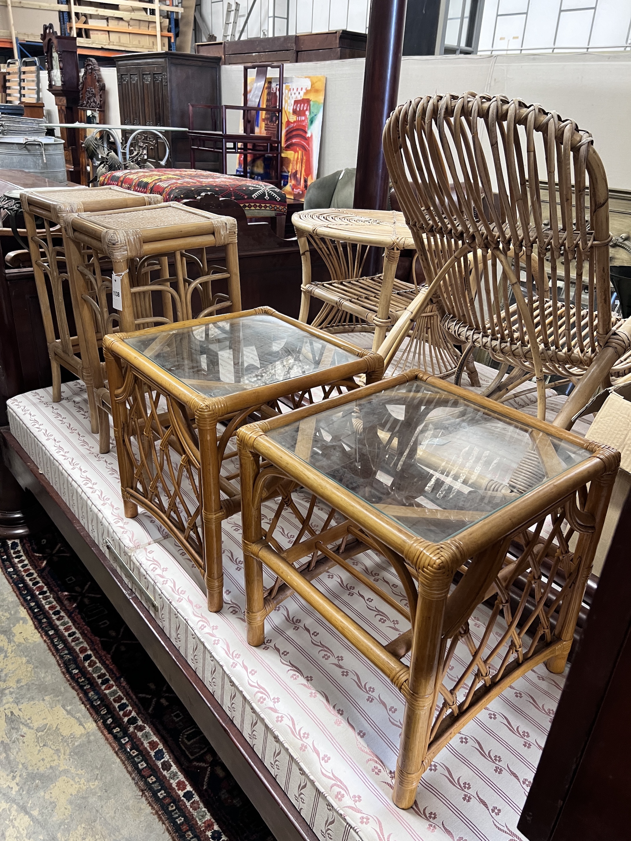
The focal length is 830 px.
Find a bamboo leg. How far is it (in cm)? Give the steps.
Location: (419, 698)
Edges: (404, 807), (434, 592)
Apparent size = sqrt((434 - 404)^2 + (807 - 592)^2) = 217 px
Actual size: about 34.9 cm
Depth = focal length * actual size / apparent size = 830 * 34.9 / 217 = 133.5 cm
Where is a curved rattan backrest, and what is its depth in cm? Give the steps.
Location: (507, 216)
Edges: (432, 98), (590, 357)
Apparent size = sqrt((590 - 432)^2 + (357 - 98)^2) = 303 px
Actual size: about 72.1 cm
Depth = focal length * actual size / apparent size = 830 * 72.1 / 303 = 197.5 cm
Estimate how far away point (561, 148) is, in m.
1.659
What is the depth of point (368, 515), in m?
1.320
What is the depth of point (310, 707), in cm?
167.4
